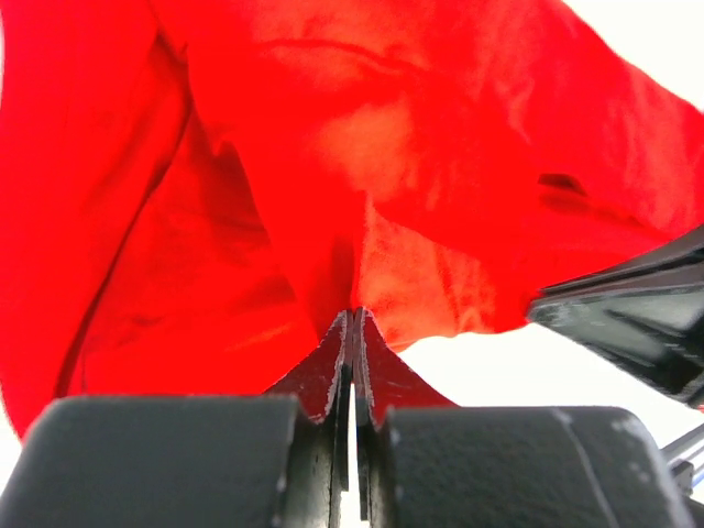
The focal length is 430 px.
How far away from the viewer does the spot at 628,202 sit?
Around 36.3 centimeters.
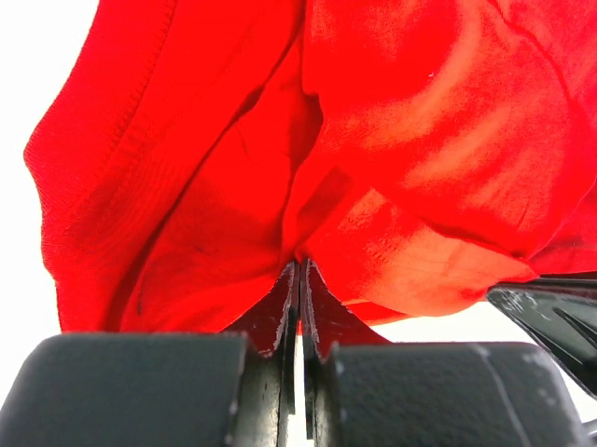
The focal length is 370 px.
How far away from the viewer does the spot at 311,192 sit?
Around 14.8 centimeters.
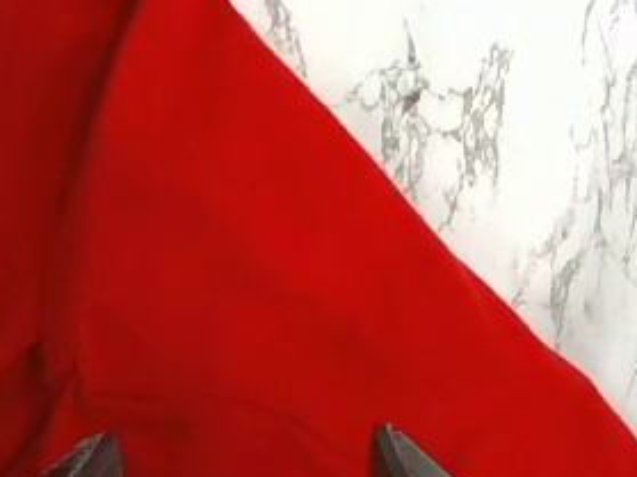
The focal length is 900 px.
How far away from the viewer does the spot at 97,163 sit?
Around 20.3 centimeters.
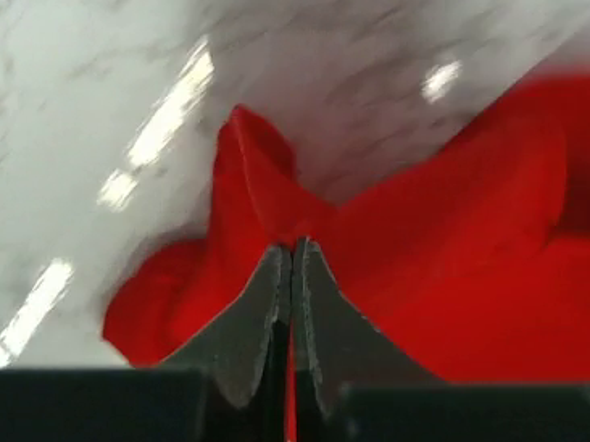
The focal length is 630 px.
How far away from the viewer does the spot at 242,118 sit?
Around 31.1 centimeters.
